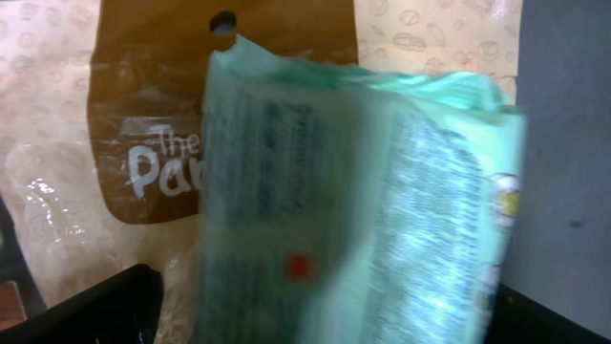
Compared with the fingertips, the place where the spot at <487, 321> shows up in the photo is lower.
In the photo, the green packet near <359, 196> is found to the right of the gripper.
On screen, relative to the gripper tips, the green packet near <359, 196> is higher.
